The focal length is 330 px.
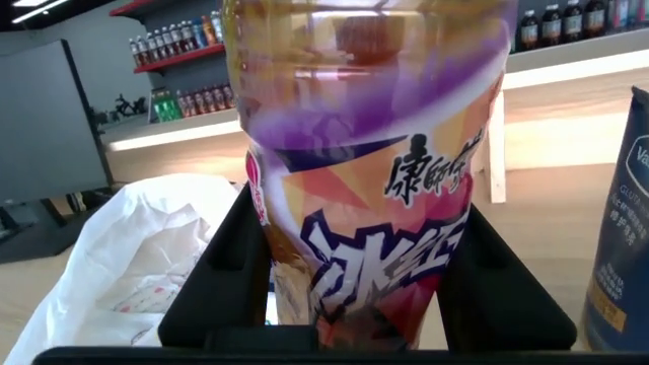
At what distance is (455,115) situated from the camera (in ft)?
0.20

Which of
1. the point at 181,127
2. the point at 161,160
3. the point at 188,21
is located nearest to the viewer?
the point at 181,127

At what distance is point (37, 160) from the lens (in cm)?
68.7

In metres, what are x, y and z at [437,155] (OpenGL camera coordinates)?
(0.023, 0.006, -0.065)

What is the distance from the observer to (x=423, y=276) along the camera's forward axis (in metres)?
0.08

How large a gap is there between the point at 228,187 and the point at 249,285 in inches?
18.43

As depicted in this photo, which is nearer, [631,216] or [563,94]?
[631,216]

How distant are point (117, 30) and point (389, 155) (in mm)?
3447

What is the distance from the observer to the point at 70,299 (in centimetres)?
41.8

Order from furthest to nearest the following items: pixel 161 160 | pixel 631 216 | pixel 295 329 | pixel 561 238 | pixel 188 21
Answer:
1. pixel 188 21
2. pixel 161 160
3. pixel 561 238
4. pixel 631 216
5. pixel 295 329

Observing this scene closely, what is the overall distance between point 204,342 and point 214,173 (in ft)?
2.39

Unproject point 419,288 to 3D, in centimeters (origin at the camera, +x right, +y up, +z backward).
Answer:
(2.5, -2.7, -8.5)

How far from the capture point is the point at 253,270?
0.08m

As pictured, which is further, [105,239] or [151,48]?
[151,48]

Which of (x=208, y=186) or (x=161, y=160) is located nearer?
(x=208, y=186)

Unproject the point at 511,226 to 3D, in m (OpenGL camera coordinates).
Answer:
(0.237, -0.053, -0.416)

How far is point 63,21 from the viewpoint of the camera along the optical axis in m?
2.96

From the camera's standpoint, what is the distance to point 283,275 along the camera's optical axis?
9.3cm

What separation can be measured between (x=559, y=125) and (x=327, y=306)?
0.55 meters

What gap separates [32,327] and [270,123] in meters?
0.50

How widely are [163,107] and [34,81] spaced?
1.60 meters

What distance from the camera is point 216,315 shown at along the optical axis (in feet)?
0.22

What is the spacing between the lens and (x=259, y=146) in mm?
71
